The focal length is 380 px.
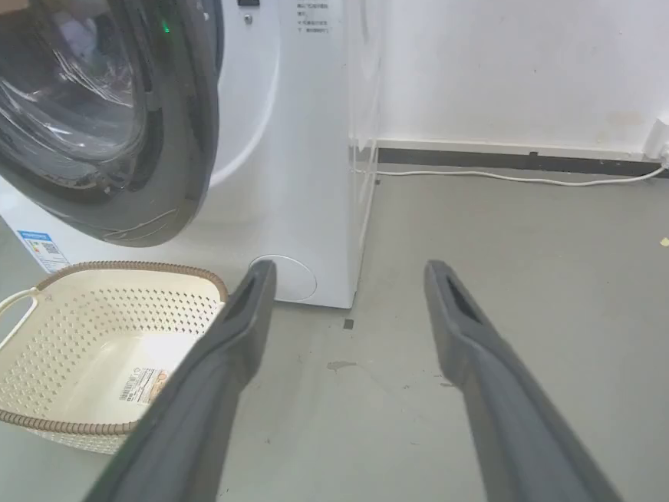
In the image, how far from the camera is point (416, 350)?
1.994 ft

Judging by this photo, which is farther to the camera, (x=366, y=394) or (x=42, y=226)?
(x=42, y=226)

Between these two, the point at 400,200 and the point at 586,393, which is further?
the point at 400,200

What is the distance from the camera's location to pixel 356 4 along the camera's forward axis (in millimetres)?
397

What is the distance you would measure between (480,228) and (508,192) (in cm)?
16.7

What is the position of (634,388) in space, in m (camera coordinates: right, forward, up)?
(0.447, 0.536, -0.205)

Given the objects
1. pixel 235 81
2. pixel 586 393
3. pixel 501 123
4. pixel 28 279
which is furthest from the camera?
pixel 501 123

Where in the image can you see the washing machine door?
[86, 109]

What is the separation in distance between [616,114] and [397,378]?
804 millimetres

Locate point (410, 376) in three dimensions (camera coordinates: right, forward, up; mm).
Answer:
(117, 576, -194)

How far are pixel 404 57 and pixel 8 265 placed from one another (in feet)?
3.244

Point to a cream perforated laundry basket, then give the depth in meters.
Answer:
(86, 345), 0.611 meters

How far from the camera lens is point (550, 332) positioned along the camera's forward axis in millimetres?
616

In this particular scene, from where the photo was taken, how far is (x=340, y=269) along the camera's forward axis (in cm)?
57.2

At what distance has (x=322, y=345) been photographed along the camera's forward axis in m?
0.627

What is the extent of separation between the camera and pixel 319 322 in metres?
0.661

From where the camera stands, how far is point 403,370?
58.4cm

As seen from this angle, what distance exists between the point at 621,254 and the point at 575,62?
42.0cm

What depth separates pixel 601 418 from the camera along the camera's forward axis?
1.667ft
